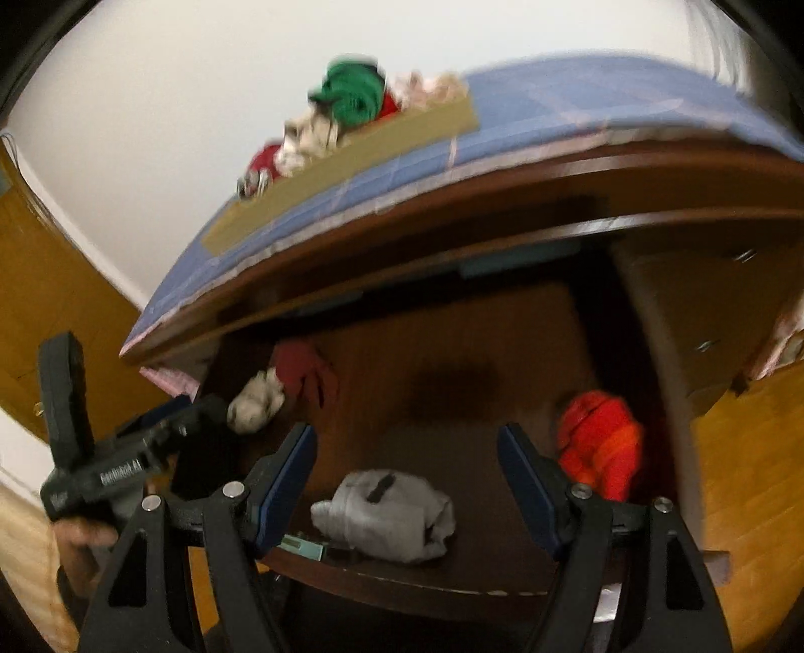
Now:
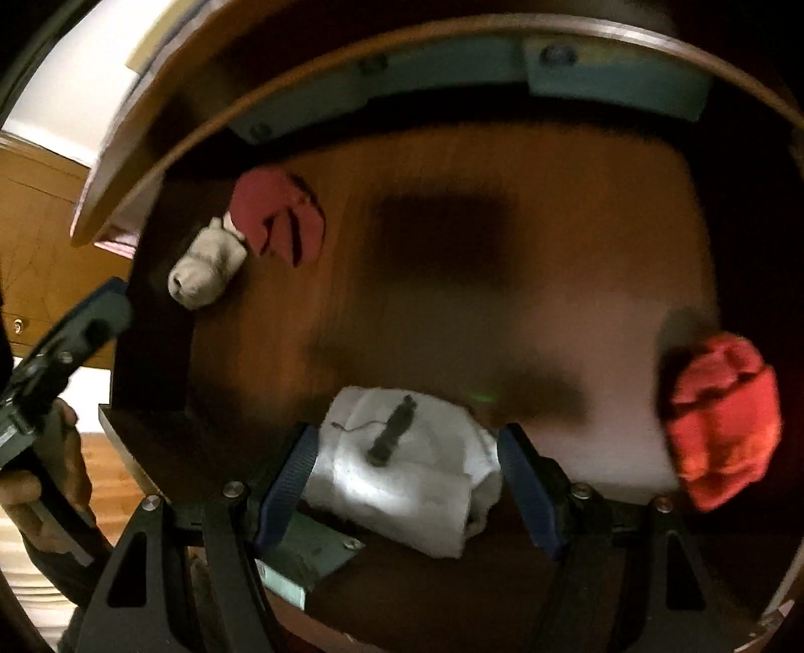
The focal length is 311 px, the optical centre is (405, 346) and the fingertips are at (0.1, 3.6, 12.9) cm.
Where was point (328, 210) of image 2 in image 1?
[340, 373]
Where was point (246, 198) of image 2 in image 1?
[287, 361]
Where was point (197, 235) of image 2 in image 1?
[248, 381]
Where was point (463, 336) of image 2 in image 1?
[424, 442]
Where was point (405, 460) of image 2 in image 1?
[389, 500]
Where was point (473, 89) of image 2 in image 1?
[427, 283]
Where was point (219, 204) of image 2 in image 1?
[263, 361]
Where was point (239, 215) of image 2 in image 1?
[283, 373]
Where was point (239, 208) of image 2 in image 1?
[283, 368]
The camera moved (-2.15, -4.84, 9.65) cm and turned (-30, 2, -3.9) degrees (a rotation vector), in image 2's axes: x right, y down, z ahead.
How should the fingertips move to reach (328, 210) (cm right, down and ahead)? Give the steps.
Match in image 1: (340, 373)
Lens distortion: too large to triangulate
Depth: about 18.5 cm
Right of the camera: about -5.0 cm
Down from the camera: about -8.9 cm
From the fingertips = (right, down, depth) - fingertips = (-5.0, -8.9, 18.5) - (0.1, 3.6, 12.9) = (-5.1, -12.5, 5.6) cm
Is that point where the fingertips would close? no
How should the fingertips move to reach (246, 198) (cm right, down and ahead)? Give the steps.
Match in image 1: (287, 361)
Lens distortion: too large to triangulate
Depth: about 21.0 cm
Right of the camera: about -13.1 cm
Down from the camera: about -12.2 cm
From the fingertips = (right, down, depth) - fingertips = (-13.1, -12.2, 21.0) - (0.1, 3.6, 12.9) = (-13.2, -15.8, 8.1) cm
Is that point where the fingertips would close? no
